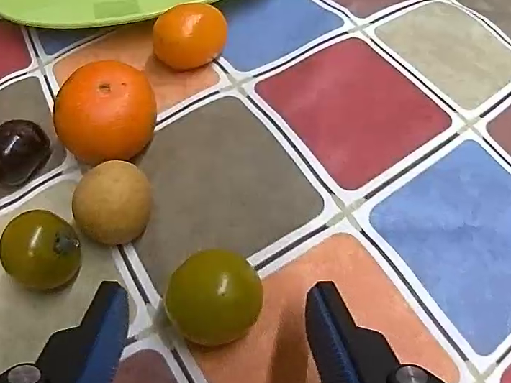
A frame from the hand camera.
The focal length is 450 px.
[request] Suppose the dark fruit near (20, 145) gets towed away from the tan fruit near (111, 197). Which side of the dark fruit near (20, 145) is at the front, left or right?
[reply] left
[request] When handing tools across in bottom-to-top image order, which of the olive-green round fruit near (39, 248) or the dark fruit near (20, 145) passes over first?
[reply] the olive-green round fruit
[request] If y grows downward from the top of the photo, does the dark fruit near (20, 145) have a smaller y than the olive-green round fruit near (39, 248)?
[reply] yes
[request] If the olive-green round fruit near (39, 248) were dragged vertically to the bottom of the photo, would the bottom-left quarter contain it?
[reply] yes
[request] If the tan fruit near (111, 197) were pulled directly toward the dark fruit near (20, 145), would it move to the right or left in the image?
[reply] left
